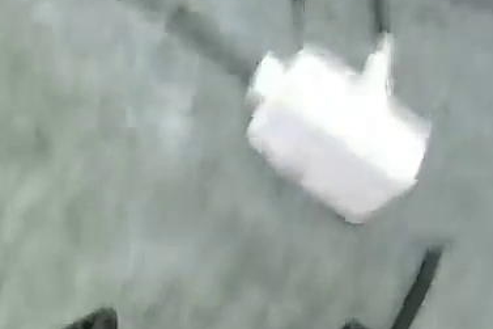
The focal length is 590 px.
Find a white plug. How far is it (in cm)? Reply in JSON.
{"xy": [330, 126], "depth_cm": 17.1}
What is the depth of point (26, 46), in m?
0.176
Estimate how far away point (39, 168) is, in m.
0.166
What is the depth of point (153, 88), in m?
0.186
